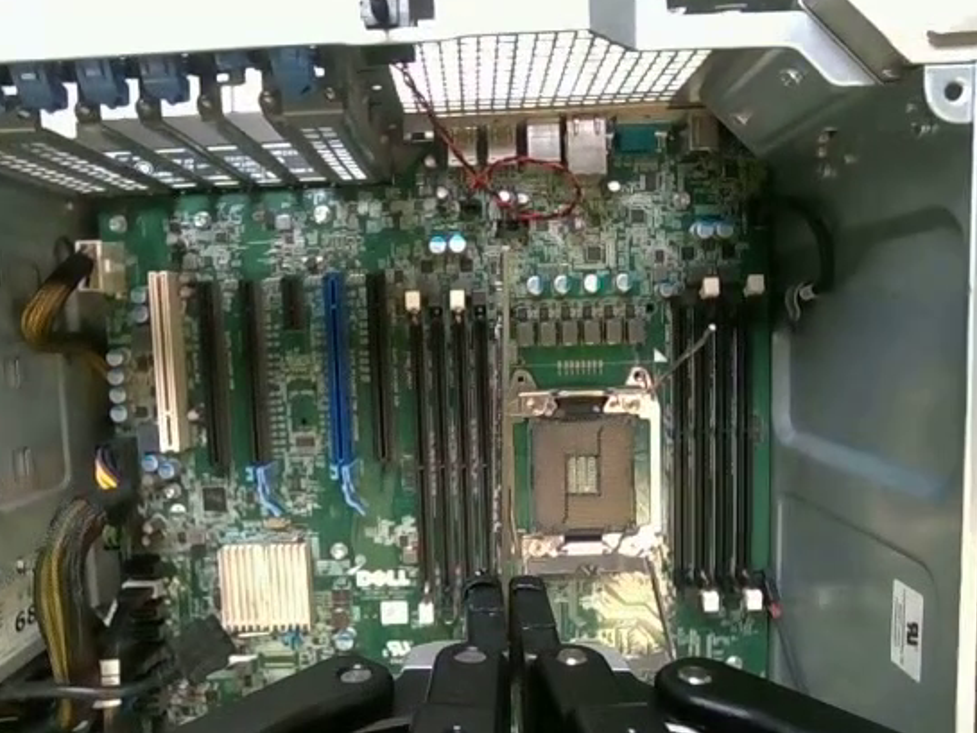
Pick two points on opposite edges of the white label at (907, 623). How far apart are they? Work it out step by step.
Real size ≈ 2.9 cm
Edge pixels: (907, 586), (907, 672)
Size in the image = 672 - 586 = 86 px
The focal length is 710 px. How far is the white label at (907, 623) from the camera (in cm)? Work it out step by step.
Depth = focal length * real size / size in the image = 710 * 2.9 / 86 = 23.9 cm
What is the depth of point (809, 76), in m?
0.205
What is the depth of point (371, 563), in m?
0.352
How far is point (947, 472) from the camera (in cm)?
20.7
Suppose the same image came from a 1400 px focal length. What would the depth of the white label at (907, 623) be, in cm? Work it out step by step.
Depth = focal length * real size / size in the image = 1400 * 2.9 / 86 = 47.2 cm
